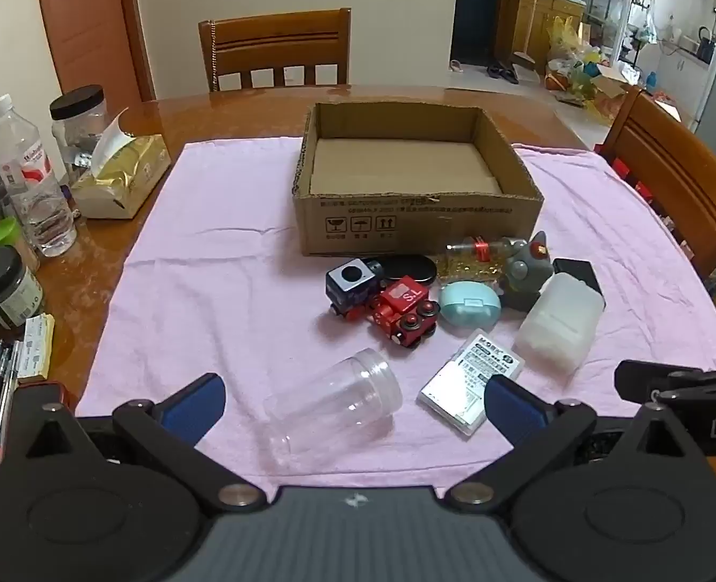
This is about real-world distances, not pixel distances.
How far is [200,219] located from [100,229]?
0.496ft

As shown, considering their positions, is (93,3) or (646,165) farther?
(93,3)

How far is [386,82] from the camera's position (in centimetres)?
209.4

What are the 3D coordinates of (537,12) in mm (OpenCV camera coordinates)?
(1699, -2613, 2773)

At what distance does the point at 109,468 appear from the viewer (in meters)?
0.058

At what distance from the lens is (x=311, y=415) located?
0.974 feet

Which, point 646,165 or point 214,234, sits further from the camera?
point 646,165

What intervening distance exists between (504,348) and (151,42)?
240.8 centimetres

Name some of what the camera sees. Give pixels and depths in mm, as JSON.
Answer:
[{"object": "pink cloth", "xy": [211, 266], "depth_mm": 398}, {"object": "cardboard box", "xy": [416, 223], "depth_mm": 382}]

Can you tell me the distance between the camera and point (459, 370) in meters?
0.315

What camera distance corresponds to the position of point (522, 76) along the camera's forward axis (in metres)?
3.111

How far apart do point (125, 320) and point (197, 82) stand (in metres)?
2.179

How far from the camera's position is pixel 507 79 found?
3014 mm

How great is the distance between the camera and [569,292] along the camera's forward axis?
333 mm

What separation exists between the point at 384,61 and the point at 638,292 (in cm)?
207.5

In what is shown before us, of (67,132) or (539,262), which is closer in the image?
(539,262)

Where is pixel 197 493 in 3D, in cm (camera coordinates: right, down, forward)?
(-2.8, 3.5, 5.9)

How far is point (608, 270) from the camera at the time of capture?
0.409 m
